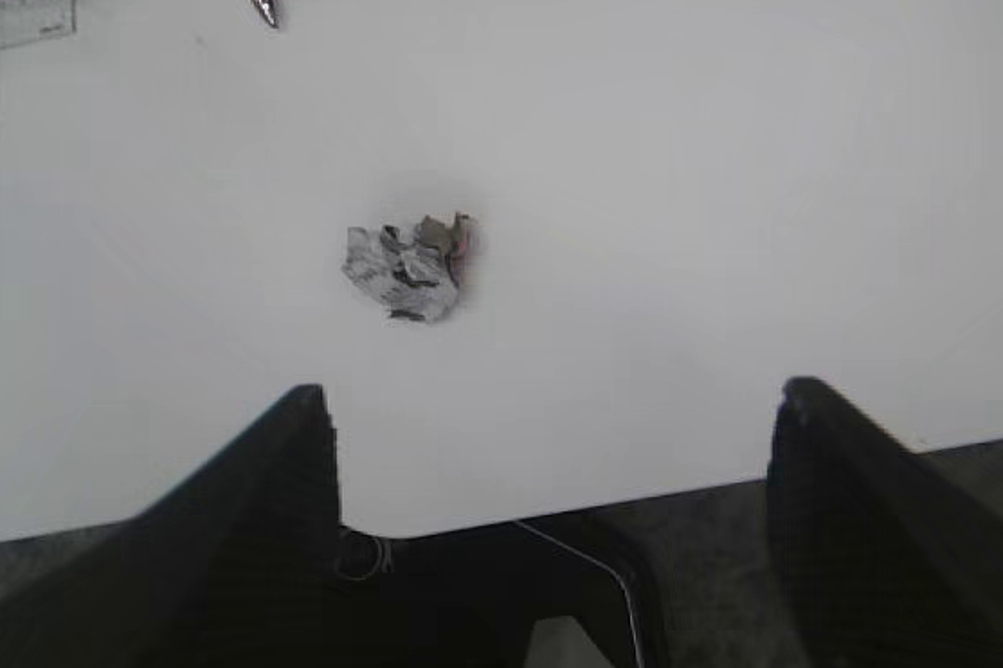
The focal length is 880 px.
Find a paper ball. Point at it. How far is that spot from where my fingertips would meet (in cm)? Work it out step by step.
Where the fingertips would meet: pixel (548, 406), depth ≈ 12.1 cm
Paper ball: pixel (407, 269), depth ≈ 33.6 cm
Forward = object depth − fingertip depth = 33.6 − 12.1 = 21.5 cm
Right of the fingertips ≈ -5.6 cm
Down from the fingertips ≈ -0.7 cm
Straight-line distance = √(forward² + right² + down²) = √(21.5² + (-5.6)² + (-0.7)²) = 22.2 cm
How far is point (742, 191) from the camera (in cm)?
35.3
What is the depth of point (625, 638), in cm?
94.9
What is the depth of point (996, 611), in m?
0.07
